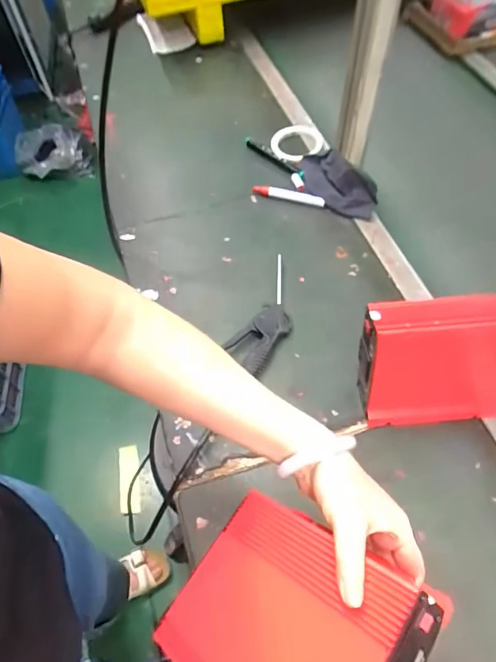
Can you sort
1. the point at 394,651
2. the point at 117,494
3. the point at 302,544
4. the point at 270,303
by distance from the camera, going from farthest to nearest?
the point at 117,494 → the point at 270,303 → the point at 302,544 → the point at 394,651

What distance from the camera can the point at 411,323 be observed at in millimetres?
515

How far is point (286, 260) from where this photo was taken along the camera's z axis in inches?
29.11

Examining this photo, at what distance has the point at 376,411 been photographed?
58.9 centimetres

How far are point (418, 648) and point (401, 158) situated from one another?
101.7 centimetres

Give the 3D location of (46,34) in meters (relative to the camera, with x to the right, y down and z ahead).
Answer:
(-0.677, -0.997, 1.563)

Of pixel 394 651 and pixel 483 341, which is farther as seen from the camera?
pixel 483 341

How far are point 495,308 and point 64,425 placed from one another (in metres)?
1.283

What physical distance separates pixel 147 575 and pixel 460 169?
1.230m

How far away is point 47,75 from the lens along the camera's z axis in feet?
5.540

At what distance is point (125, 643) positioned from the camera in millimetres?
1129

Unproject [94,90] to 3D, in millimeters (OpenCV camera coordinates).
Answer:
(-315, -494, 957)

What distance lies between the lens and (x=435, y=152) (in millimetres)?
1072

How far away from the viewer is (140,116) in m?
1.068

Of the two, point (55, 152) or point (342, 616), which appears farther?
point (55, 152)

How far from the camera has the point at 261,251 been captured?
2.466 ft

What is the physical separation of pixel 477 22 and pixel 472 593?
3.372 feet

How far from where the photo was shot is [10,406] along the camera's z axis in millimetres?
602

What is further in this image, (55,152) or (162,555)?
(55,152)

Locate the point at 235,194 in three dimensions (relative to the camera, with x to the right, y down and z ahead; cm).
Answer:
(-2.3, -24.9, 84.8)

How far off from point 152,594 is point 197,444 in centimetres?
77.8

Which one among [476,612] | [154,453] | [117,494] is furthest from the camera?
[117,494]

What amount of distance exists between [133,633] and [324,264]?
1.015m
